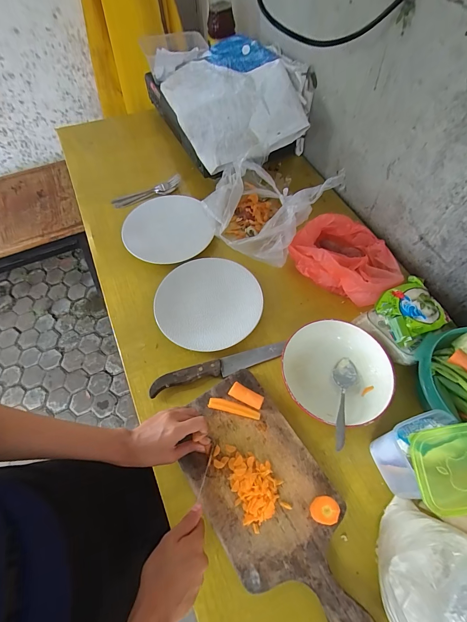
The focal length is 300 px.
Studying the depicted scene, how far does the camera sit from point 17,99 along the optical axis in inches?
42.03

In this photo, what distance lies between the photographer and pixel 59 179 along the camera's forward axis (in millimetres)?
1144

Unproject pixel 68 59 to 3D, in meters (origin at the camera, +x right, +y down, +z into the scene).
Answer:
(-0.563, -0.861, 1.035)

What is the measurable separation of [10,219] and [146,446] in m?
1.071

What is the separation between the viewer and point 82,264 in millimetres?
1587

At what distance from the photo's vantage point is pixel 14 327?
143.3cm

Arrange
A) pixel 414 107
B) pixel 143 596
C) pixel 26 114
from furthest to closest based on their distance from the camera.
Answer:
pixel 26 114 > pixel 414 107 > pixel 143 596

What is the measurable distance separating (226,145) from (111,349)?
40.09 inches

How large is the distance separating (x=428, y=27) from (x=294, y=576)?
78.8 cm

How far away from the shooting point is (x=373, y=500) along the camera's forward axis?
439 mm

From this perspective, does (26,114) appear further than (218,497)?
Yes

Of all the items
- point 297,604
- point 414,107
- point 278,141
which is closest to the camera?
point 297,604

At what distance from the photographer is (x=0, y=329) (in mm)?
1433

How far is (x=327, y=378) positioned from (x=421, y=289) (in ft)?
0.733

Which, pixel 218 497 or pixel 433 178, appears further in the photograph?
pixel 433 178

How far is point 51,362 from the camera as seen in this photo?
1.349m

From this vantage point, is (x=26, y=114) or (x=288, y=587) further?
(x=26, y=114)

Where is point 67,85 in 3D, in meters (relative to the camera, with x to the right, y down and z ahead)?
(-0.592, -0.806, 1.079)

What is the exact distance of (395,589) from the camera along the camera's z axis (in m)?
0.328

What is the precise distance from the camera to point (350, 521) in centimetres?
42.5

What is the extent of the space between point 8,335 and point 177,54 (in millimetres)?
1353

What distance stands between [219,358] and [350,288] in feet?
0.900

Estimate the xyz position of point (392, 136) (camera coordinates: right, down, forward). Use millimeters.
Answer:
(296, -326, 564)
